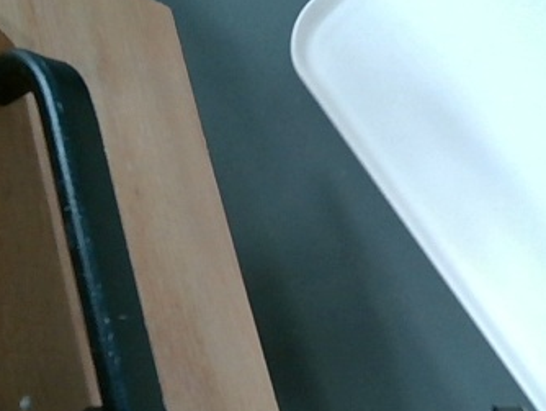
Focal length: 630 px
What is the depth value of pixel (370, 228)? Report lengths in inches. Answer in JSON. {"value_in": 15.8}
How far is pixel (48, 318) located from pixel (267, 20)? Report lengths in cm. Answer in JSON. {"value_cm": 31.7}
